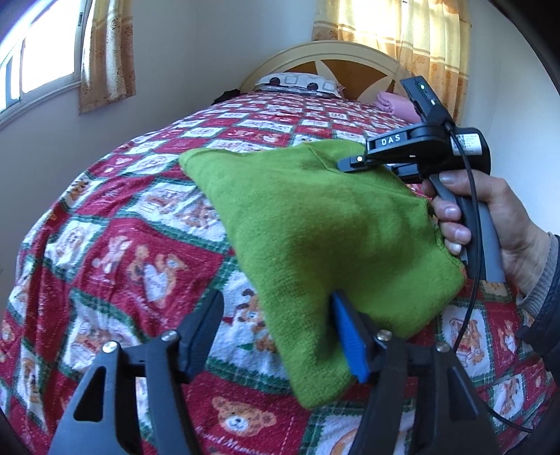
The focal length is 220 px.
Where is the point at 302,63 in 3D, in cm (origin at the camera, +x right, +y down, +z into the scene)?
(22.9, -139.8, 126.7)

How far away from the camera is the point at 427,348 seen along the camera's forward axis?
0.211 ft

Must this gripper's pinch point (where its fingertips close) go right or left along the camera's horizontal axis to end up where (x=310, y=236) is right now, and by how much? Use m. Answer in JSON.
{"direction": "right", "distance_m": 0.021}

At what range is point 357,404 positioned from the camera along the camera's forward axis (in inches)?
3.83

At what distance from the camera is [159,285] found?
14.0 centimetres

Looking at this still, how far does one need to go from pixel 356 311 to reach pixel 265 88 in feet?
5.116

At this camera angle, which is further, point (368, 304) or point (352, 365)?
point (368, 304)

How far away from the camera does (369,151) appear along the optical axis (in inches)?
6.63

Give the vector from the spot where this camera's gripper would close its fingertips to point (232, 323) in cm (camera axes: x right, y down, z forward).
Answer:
(-2.7, 2.0, 0.1)

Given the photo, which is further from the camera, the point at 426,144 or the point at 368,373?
the point at 426,144

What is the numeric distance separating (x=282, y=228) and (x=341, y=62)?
1828mm

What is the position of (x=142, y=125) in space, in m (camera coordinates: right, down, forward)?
(-0.860, -0.756, 1.073)

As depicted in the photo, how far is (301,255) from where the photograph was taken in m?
0.114

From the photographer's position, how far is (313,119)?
571 millimetres

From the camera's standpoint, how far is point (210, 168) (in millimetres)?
185

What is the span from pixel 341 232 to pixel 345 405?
0.112 metres

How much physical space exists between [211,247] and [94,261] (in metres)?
0.120

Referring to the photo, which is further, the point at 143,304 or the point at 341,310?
the point at 143,304

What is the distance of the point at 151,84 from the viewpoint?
0.974m

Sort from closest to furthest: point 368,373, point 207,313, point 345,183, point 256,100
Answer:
point 368,373 → point 207,313 → point 345,183 → point 256,100

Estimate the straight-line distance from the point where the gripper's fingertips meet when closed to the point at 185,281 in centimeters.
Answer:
6.5

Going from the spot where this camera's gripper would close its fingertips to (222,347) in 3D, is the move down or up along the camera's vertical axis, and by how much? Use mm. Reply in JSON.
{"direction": "down", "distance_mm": 33}

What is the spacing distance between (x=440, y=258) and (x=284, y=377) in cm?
15.9

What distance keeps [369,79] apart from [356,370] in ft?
6.252

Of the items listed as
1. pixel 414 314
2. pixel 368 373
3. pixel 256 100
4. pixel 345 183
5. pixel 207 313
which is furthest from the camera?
pixel 256 100

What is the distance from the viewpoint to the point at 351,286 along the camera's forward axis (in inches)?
4.97

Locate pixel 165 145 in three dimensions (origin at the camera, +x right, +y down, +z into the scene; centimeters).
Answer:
(-21.2, -18.5, 35.2)
